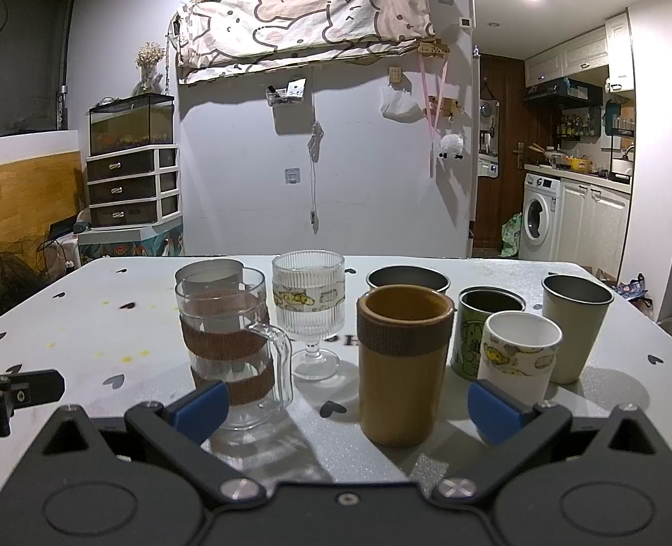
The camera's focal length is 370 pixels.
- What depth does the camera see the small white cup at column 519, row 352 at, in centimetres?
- Around 22.9 centimetres
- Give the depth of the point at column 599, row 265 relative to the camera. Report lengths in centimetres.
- Around 183.4 centimetres
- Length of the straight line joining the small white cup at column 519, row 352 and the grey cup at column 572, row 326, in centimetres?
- Around 12.4 centimetres
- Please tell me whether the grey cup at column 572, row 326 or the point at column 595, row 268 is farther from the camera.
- The point at column 595, row 268
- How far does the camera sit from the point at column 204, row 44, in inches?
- Around 44.1 inches
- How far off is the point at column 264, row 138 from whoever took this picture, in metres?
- Around 1.266 metres
